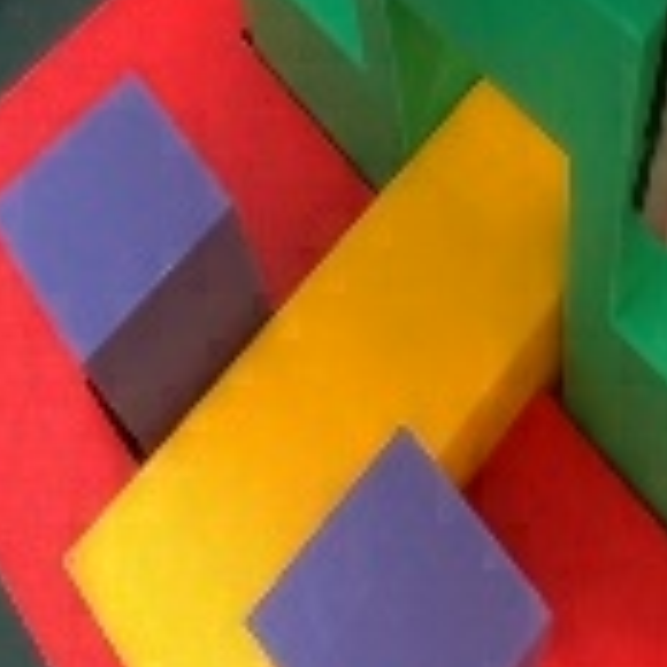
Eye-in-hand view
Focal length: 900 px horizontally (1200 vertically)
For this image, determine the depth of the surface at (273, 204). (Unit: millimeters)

215 millimeters.

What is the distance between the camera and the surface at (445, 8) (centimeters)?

13.8 centimeters.

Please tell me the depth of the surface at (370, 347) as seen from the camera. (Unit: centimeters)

16.8 centimeters.

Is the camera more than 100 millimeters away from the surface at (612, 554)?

Yes.

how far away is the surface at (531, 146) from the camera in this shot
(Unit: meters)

0.176 meters.

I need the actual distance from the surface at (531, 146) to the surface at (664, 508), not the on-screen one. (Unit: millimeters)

60 millimeters.

